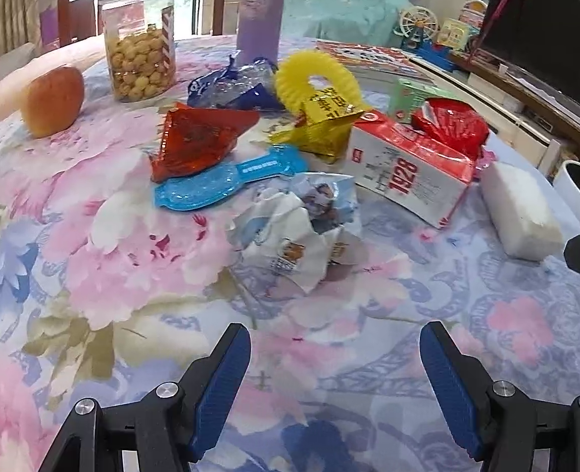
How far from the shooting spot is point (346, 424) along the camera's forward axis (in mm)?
119

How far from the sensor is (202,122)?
21.6 centimetres

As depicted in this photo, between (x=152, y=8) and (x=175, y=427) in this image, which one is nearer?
(x=175, y=427)

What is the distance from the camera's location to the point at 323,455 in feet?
0.360

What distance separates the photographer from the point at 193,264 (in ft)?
0.578

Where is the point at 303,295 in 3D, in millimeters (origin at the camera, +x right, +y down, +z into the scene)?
(7, 31, 165)

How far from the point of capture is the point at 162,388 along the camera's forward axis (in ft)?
0.242

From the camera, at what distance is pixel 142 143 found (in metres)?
0.261

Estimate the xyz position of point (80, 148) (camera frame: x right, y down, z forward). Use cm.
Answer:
(-21.6, -8.8, 25.9)

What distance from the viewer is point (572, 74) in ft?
2.455

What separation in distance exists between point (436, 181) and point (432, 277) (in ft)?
0.212

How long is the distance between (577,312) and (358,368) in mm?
180

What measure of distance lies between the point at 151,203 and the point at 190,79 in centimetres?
26.6

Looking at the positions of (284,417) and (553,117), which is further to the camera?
(553,117)

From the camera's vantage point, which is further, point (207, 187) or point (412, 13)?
point (412, 13)

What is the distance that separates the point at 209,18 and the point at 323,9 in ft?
3.672

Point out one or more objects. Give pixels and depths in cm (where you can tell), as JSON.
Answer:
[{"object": "glossy blue plastic packet", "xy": [225, 179], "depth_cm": 22.0}, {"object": "red-and-white carton", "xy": [412, 169], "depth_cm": 19.9}, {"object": "floral tablecloth", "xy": [78, 255], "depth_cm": 17.7}, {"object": "creased red foil wrapper", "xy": [199, 139], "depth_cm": 22.1}, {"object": "white foam-like block", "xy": [523, 210], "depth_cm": 17.6}, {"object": "crumpled paper wrapper", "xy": [300, 230]}]

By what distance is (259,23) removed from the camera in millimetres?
357
